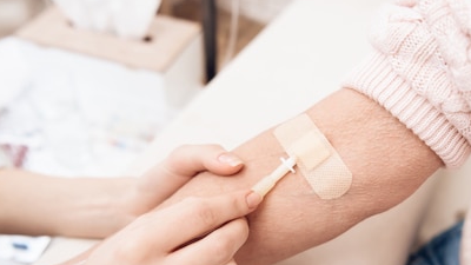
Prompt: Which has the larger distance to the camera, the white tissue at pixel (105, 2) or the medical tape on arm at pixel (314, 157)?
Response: white tissue

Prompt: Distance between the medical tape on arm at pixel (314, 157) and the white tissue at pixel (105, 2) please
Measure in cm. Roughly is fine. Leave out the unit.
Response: 49

